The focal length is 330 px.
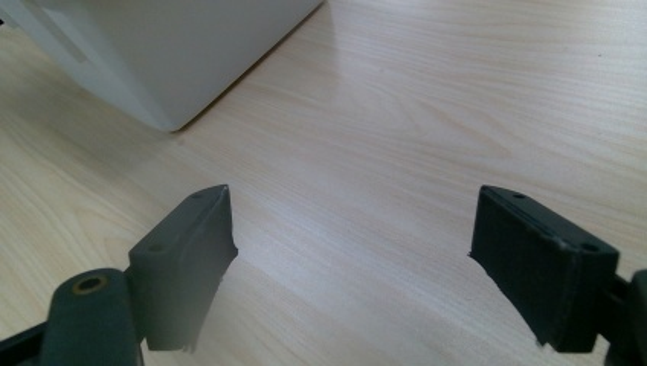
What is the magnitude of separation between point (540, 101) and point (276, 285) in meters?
0.20

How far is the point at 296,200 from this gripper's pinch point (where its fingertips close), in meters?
0.09

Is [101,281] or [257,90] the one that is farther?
[257,90]

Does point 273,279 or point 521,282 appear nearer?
point 521,282

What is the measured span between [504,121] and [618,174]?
64 millimetres

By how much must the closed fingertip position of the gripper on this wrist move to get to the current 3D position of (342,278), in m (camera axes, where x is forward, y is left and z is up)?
(0.054, -0.001, -0.041)

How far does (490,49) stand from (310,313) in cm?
22.5

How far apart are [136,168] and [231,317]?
0.451ft

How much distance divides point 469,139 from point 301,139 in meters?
0.11

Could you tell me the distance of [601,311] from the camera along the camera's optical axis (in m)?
0.07

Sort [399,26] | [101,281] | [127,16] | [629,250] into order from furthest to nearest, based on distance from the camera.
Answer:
1. [399,26]
2. [127,16]
3. [629,250]
4. [101,281]

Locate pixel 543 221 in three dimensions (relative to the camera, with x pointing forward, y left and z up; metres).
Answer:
(0.077, -0.051, -0.009)

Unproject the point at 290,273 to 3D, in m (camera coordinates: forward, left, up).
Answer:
(0.172, 0.017, -0.047)

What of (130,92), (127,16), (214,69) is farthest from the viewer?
(214,69)

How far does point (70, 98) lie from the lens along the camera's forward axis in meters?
0.30

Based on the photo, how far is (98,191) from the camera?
9.04 inches

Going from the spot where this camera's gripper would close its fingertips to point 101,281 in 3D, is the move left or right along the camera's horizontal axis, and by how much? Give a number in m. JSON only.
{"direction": "left", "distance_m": 0.049}

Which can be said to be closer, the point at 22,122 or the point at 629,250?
the point at 629,250

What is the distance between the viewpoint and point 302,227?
0.19 metres

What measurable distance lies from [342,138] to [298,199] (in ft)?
0.17

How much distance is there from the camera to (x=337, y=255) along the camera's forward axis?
0.17 m

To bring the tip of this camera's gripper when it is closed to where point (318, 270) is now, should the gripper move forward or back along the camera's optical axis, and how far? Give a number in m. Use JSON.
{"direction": "forward", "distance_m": 0.058}

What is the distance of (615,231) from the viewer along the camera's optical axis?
158 millimetres

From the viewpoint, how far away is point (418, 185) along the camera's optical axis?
0.19m

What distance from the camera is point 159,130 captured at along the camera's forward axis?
0.833 feet

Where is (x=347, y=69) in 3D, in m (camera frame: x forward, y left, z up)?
(0.259, -0.019, 0.088)

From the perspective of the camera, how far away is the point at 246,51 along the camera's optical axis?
260 mm
